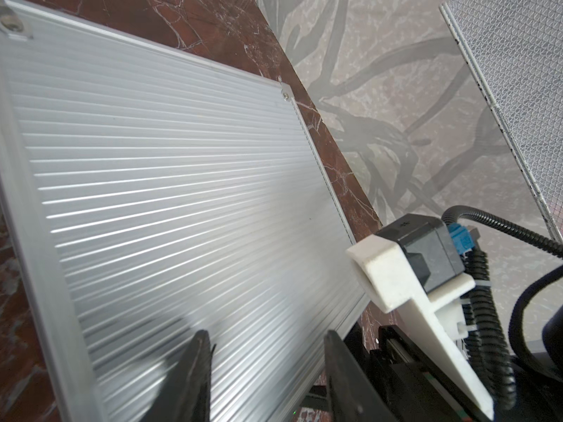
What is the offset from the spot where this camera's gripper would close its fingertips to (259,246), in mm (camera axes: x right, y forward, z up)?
(-14, 56, 29)

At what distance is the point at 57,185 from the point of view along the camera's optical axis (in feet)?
0.33

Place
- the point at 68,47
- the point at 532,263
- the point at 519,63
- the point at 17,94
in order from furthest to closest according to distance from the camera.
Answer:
1. the point at 532,263
2. the point at 519,63
3. the point at 68,47
4. the point at 17,94

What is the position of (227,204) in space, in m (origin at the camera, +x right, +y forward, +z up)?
(-0.033, 0.146, 0.004)

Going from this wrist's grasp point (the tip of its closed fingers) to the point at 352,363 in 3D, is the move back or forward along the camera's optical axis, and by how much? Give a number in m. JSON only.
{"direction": "back", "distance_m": 0.021}

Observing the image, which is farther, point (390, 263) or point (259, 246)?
point (259, 246)

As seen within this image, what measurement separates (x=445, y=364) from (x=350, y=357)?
82mm

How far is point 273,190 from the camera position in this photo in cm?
18.6

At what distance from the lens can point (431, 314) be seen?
0.11m

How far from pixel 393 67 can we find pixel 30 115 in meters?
0.45

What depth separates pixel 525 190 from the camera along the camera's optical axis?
37.3 centimetres

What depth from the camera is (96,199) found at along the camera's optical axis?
0.337 feet

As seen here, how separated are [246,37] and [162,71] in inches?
8.20

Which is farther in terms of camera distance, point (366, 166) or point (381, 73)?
point (366, 166)

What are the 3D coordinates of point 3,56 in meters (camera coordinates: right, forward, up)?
(-0.117, 0.098, 0.061)

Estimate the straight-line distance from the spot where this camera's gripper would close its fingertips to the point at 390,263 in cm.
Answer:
5.9

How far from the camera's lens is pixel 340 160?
41.6cm

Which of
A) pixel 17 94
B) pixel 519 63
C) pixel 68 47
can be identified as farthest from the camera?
pixel 519 63

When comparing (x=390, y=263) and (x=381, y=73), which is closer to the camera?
(x=390, y=263)

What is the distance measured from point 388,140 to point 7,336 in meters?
0.50

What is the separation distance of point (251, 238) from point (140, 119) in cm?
8.9

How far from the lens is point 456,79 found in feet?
1.18

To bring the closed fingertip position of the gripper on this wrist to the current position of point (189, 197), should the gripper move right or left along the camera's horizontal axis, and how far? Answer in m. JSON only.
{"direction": "left", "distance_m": 0.050}

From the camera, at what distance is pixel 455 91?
0.37m

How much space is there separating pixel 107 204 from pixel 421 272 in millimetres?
146

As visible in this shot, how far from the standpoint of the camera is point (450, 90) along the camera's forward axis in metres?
0.37

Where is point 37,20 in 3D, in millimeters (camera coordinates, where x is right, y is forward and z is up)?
(-119, 114, 87)
